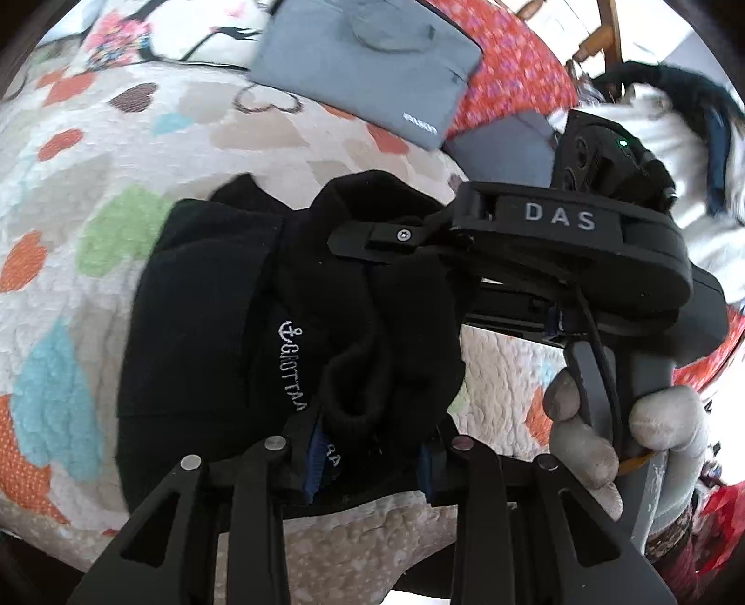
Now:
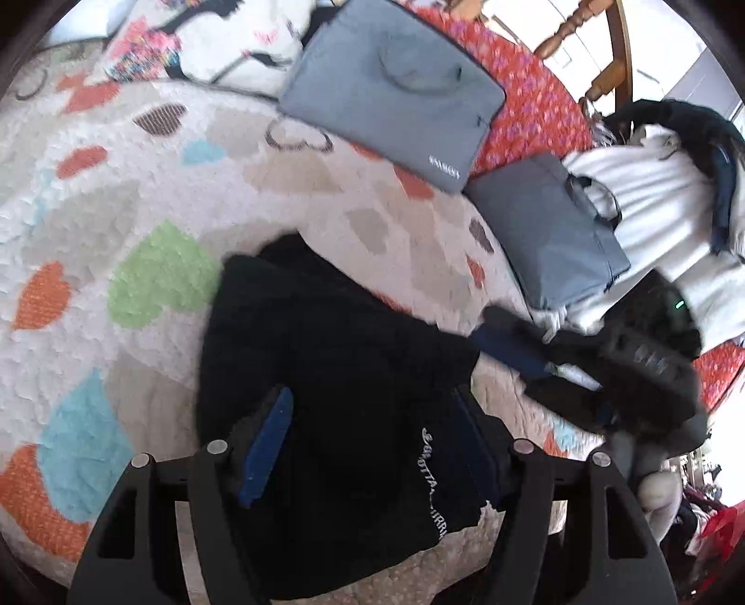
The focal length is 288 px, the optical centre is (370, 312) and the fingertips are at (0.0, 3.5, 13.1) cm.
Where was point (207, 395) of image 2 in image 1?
[139, 325]
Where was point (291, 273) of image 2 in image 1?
[232, 208]
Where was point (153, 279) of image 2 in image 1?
[117, 234]
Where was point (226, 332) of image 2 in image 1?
[160, 266]
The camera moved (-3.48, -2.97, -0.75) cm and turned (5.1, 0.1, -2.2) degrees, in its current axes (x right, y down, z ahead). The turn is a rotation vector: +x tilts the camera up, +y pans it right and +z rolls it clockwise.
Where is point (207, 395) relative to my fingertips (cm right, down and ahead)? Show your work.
Match in image 1: (139, 325)
Lens distortion: too large to triangulate
Estimated depth ≈ 13.0 cm
Right of the camera ≈ -8.7 cm
Down from the camera ≈ 4.4 cm
Offset = (right, down, depth) − fingertips = (-8.7, 4.4, 13.0) − (0.0, 3.5, 13.1) = (-8.7, 0.9, -0.1) cm
Between the fingers? no
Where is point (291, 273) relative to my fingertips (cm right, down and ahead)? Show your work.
Match in image 1: (232, 208)
Lens distortion: too large to triangulate
Estimated depth ≈ 18.0 cm
Right of the camera ≈ -5.1 cm
Down from the camera ≈ -2.5 cm
Offset = (right, down, depth) − fingertips = (-5.1, -2.5, 18.0) − (0.0, 3.5, 13.1) = (-5.1, -6.0, 4.9) cm
Between the fingers? no
